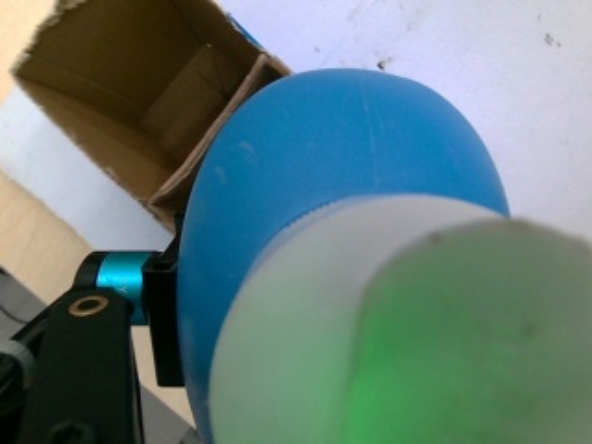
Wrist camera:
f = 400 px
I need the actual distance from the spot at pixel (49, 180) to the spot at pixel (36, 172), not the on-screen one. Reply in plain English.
My estimate is 1.4 centimeters.
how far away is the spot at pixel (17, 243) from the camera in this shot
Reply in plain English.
Around 39.6 centimeters.
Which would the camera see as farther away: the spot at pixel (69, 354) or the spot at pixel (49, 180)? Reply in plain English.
That would be the spot at pixel (49, 180).
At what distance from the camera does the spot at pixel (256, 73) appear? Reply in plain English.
Depth: 19.8 centimeters.
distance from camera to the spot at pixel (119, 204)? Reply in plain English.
The depth is 37.3 centimeters.
